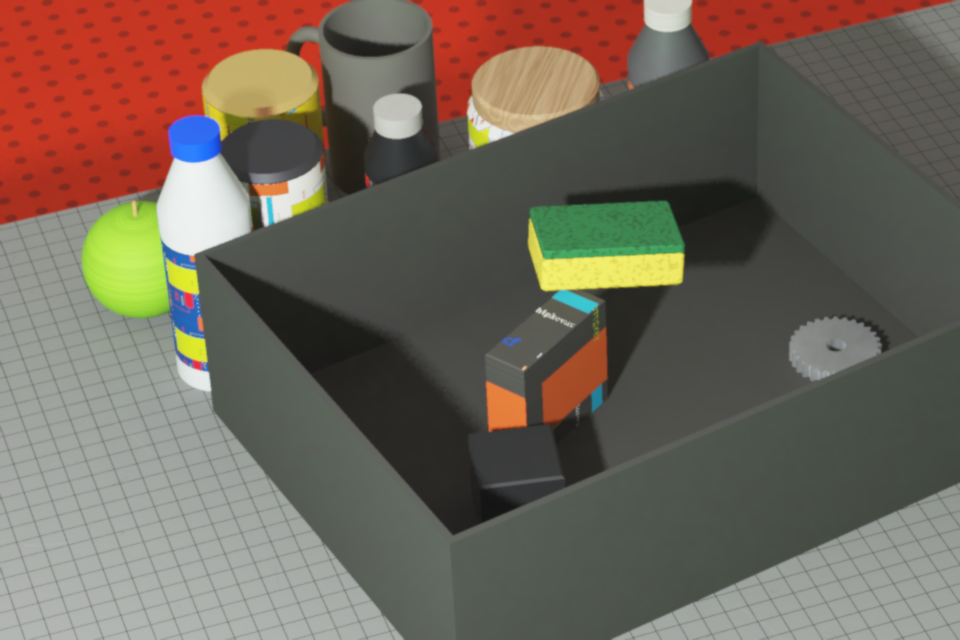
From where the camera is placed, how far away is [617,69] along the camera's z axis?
3378 mm

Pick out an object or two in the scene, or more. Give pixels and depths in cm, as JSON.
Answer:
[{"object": "sponge", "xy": [606, 245], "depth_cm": 189.8}, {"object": "block", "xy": [513, 469], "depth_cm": 182.6}]

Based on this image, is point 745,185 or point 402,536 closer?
point 402,536

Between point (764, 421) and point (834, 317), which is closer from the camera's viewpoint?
point (764, 421)

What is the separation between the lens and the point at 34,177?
327.0cm

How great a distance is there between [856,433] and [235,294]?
0.363 m

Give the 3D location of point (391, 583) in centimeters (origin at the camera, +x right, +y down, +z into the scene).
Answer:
(-4.9, 14.6, 178.1)

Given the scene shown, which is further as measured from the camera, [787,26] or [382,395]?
[787,26]

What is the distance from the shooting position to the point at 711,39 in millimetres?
3415

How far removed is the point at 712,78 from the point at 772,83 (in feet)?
0.128

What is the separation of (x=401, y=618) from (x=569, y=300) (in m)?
0.231

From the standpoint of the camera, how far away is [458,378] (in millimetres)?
1968

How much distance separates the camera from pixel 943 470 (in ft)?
6.114

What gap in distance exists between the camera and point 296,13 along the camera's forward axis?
3489 mm

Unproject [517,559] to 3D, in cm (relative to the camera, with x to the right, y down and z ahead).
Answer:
(2.0, 12.7, 171.2)

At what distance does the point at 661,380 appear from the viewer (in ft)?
6.425

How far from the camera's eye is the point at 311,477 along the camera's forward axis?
1838mm

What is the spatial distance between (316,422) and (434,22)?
1.709 m
